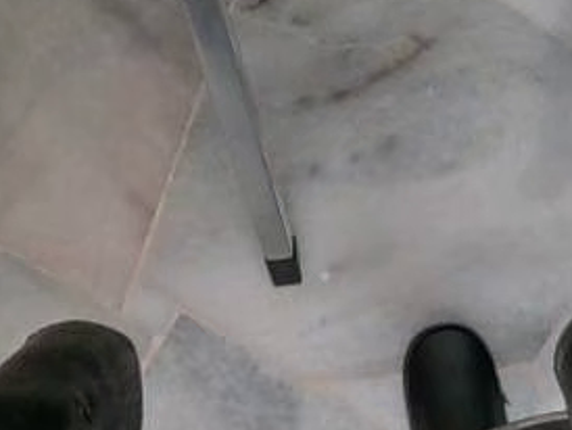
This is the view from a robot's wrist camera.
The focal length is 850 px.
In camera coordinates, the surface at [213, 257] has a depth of 640 millimetres.
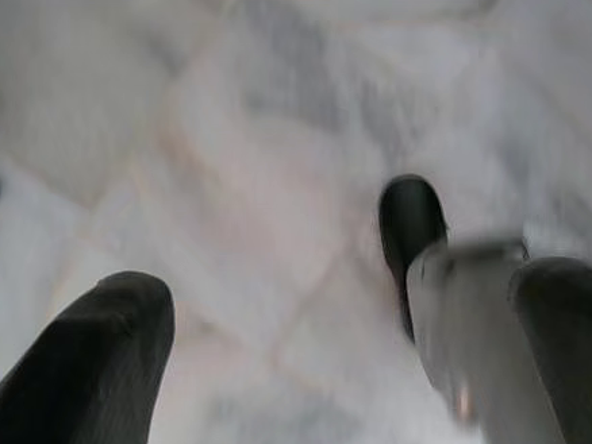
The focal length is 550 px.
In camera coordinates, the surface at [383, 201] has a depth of 613 millimetres.
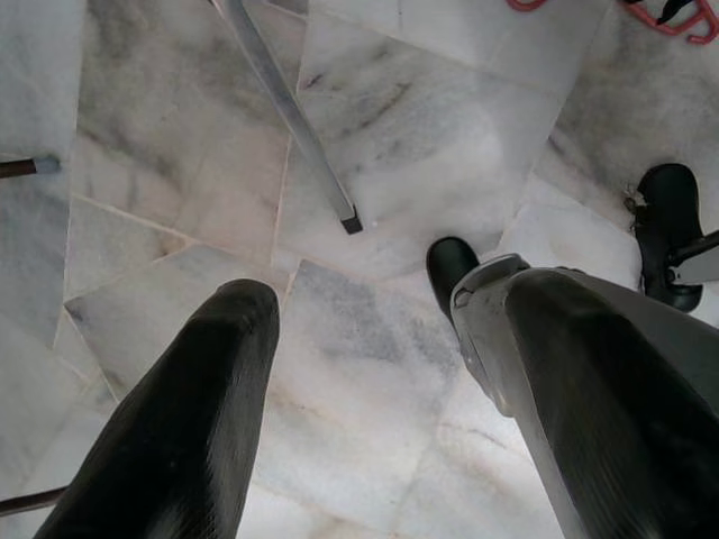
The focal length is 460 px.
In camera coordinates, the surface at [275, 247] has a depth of 640 millimetres.
